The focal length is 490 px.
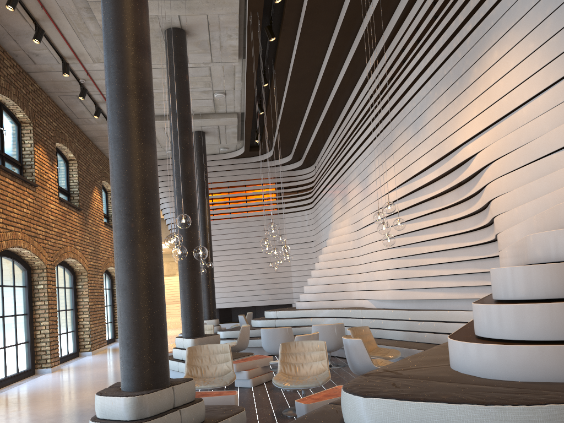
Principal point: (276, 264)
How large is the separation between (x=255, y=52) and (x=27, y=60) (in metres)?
4.39

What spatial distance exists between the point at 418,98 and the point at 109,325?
43.0ft

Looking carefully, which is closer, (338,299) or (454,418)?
(454,418)

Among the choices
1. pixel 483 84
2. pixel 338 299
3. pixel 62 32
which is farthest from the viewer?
pixel 338 299

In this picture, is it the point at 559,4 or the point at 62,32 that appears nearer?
the point at 559,4

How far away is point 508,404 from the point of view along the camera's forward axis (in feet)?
6.03

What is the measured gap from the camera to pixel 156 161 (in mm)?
3918

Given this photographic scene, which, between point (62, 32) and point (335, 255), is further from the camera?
point (335, 255)

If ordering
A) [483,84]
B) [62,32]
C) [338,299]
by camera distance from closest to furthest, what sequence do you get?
[483,84] < [62,32] < [338,299]

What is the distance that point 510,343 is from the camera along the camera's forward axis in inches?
89.9

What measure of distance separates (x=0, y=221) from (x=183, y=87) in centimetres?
387

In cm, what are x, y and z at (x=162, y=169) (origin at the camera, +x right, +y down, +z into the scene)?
(-392, -325, 1666)

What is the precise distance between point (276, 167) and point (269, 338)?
9.44 metres

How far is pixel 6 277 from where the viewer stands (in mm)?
9194

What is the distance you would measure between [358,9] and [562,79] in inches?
176

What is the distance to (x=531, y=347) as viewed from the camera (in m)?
2.16

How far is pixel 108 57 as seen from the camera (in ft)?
12.6

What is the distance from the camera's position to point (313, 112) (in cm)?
1169

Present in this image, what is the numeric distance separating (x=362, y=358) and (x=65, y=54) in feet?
26.2

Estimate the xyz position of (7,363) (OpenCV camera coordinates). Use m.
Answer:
(-4.99, 1.84, 9.02)

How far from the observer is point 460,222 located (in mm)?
6442

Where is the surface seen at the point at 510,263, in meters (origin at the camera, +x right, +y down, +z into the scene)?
(1.82, 0.00, 3.76)

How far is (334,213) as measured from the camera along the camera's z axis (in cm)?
1235
